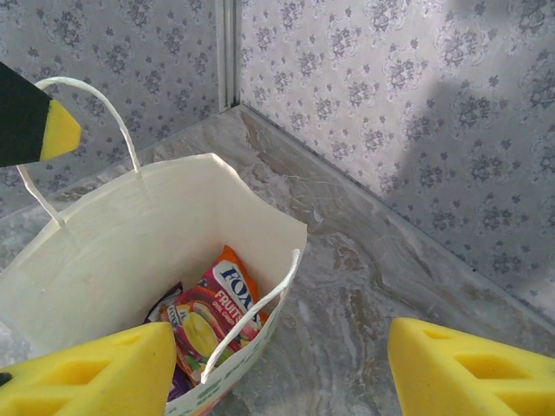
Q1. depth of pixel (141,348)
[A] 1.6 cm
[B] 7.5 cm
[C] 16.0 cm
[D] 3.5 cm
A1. B

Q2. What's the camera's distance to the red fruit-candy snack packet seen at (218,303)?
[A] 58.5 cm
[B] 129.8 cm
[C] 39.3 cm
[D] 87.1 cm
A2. C

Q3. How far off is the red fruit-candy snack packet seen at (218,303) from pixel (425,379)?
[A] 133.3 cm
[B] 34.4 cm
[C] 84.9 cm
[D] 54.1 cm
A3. B

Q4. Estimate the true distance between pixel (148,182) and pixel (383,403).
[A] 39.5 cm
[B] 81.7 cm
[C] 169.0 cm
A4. A

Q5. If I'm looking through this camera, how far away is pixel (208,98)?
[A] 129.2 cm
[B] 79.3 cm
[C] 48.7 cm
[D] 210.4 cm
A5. B

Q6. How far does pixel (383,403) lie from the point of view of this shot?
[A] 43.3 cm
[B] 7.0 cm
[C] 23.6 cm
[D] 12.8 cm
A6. A

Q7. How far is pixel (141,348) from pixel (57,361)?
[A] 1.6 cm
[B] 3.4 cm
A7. A

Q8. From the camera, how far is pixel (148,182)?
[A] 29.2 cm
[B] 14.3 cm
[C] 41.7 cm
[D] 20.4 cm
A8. A

